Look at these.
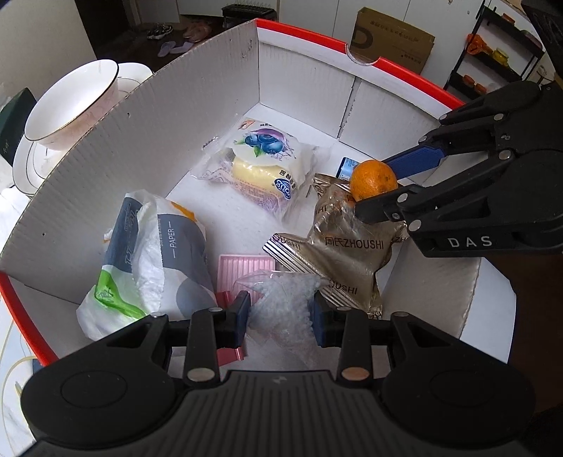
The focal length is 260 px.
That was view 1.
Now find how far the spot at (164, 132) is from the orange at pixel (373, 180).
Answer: 157 mm
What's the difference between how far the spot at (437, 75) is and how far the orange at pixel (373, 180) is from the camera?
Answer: 1007 mm
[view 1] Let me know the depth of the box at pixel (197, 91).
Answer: 183 mm
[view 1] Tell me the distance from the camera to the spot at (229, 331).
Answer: 100 mm
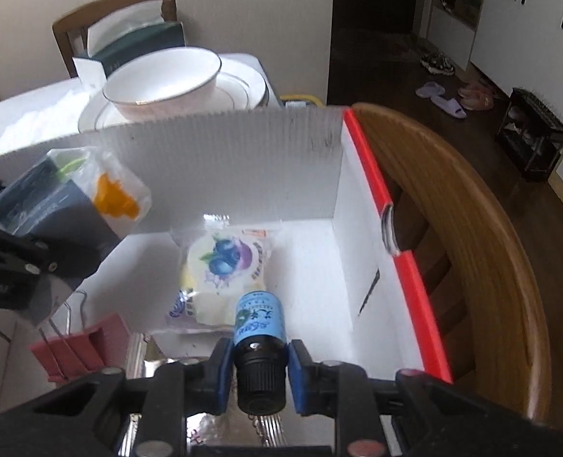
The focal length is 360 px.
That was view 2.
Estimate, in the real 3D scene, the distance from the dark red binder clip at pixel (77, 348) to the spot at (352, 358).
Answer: 181 mm
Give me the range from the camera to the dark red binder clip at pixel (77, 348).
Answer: 193 mm
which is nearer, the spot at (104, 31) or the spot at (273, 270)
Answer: The spot at (273, 270)
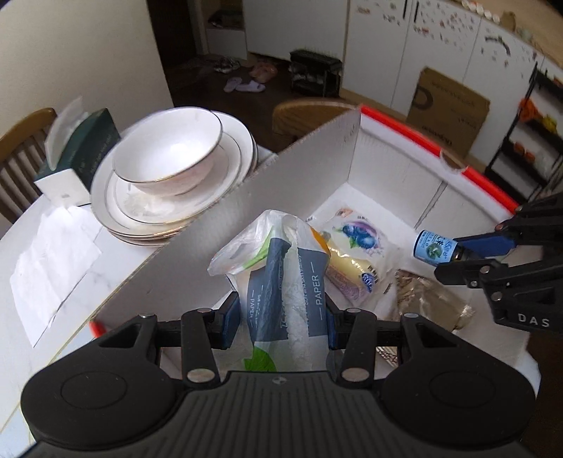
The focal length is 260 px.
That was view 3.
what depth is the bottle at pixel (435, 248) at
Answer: 175 mm
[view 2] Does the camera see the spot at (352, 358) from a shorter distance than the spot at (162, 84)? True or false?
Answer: True
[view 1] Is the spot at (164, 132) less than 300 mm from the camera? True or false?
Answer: True
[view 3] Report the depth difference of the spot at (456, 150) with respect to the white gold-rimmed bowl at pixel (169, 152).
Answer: 1021 mm
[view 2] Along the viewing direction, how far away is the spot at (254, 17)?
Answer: 1078 mm
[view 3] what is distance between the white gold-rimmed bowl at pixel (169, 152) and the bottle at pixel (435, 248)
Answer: 274 mm
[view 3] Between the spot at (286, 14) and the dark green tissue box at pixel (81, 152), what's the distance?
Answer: 2008 mm
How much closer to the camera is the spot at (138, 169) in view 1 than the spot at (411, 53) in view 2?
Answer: 2187 mm
